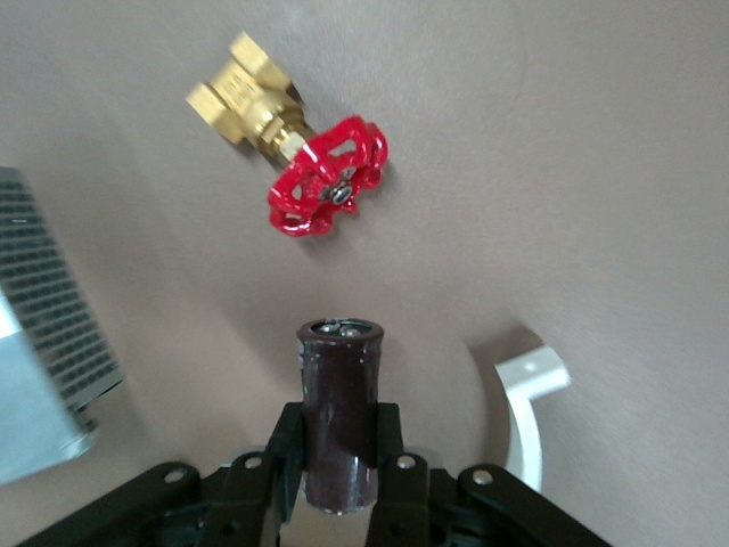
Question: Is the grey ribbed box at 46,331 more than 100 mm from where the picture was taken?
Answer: Yes.

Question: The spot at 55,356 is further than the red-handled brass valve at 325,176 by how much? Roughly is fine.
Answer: 38 mm.

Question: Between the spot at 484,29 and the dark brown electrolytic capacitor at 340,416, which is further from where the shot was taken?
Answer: The spot at 484,29.

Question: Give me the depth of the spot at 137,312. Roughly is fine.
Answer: 203 mm.

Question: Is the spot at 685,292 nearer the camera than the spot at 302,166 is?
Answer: No.

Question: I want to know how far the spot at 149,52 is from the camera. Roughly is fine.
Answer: 182 mm.

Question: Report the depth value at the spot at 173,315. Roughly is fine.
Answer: 202 mm.

